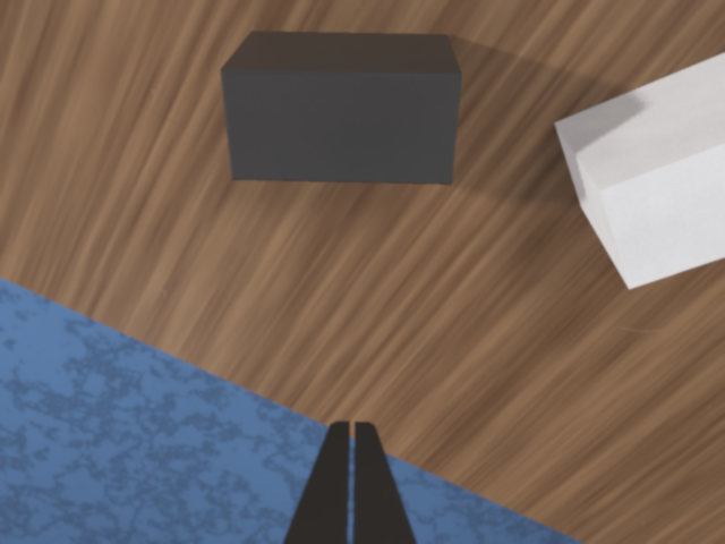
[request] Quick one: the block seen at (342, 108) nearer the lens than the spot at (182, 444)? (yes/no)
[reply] yes
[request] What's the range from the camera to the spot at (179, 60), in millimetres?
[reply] Somewhere near 225 mm.
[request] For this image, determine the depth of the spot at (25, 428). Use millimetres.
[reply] It's about 1414 mm away.
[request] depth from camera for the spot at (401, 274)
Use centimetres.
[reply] 27.0 cm or so.
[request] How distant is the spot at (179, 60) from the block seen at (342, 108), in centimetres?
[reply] About 7.9 cm, straight-line.
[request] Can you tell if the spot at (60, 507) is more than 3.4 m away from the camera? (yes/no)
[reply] no
